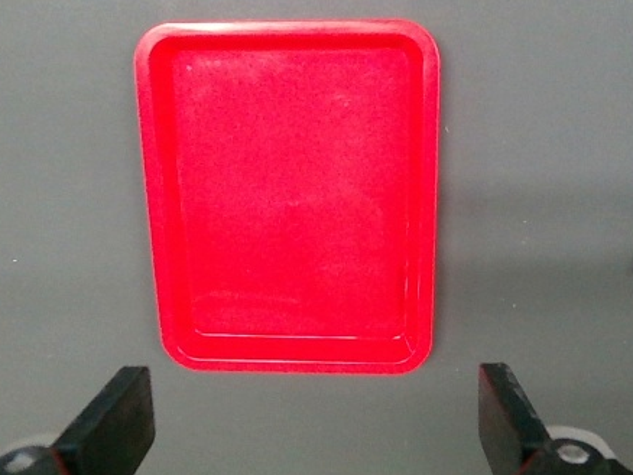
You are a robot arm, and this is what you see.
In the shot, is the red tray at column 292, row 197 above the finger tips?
yes
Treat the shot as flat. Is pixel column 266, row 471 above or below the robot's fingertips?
below
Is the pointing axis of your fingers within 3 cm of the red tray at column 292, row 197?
no
